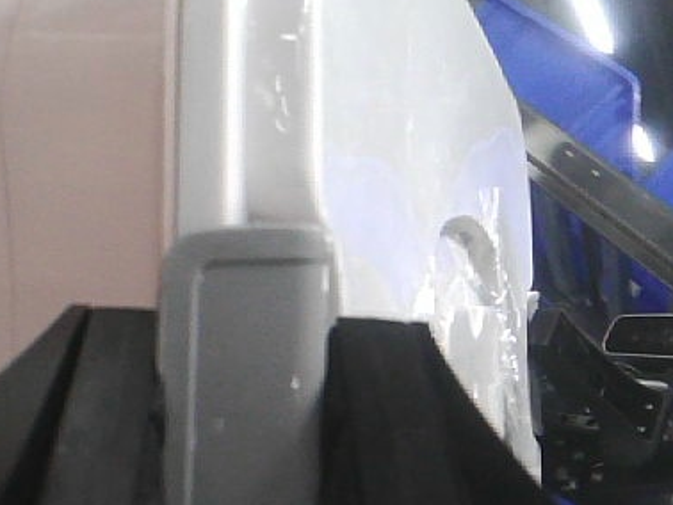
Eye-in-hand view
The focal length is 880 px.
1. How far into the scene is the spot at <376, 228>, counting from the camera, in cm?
16
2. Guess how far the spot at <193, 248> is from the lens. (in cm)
11
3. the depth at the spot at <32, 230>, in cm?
16
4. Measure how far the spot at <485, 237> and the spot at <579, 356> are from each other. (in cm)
23
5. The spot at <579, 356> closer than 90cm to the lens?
Yes.
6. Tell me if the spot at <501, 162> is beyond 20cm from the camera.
Yes.
